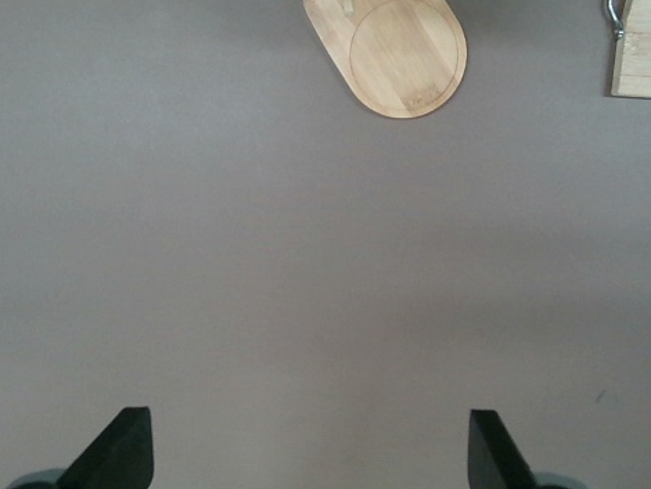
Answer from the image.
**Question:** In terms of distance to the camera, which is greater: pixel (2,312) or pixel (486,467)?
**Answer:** Pixel (2,312)

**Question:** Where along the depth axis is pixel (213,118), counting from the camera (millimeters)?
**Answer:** Approx. 615mm

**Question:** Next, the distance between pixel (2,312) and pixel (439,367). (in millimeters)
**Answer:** Approx. 538mm

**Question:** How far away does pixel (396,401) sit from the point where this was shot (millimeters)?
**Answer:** Approx. 660mm

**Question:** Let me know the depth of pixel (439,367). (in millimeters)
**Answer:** Approx. 650mm

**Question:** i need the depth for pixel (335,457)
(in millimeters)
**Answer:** Approx. 675mm

